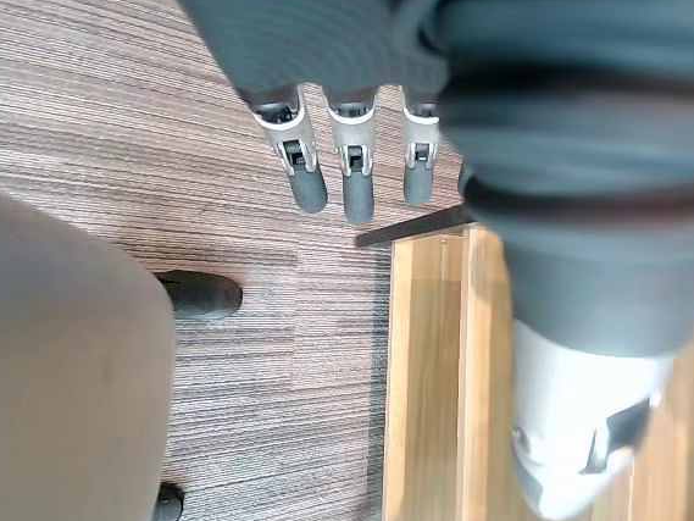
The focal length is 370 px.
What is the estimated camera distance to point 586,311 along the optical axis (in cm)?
5.9

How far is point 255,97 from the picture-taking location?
0.097m

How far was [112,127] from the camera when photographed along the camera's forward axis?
1.667 feet

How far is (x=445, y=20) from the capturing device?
0.054 meters

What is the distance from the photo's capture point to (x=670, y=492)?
0.762 ft

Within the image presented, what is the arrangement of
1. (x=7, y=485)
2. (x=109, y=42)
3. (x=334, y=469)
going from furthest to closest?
(x=334, y=469) → (x=109, y=42) → (x=7, y=485)

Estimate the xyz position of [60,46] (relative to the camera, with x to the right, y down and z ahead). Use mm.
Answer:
(-358, -267, 490)

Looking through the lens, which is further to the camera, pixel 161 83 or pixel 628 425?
pixel 161 83

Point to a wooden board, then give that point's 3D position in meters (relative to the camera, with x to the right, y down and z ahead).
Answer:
(426, 395), at (0.123, 0.208, 0.553)

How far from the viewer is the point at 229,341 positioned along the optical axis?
554mm

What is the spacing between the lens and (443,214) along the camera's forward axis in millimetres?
412

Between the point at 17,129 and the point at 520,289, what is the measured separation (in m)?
0.609

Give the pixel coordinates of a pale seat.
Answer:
(57,395)

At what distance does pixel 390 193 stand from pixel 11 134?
1.707ft

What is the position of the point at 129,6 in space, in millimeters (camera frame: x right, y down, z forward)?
(-289, -339, 520)

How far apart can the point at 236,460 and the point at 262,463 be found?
41 millimetres

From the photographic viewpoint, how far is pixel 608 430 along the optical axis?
0.220ft

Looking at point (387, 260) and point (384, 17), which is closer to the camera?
point (384, 17)

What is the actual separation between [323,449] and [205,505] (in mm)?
184
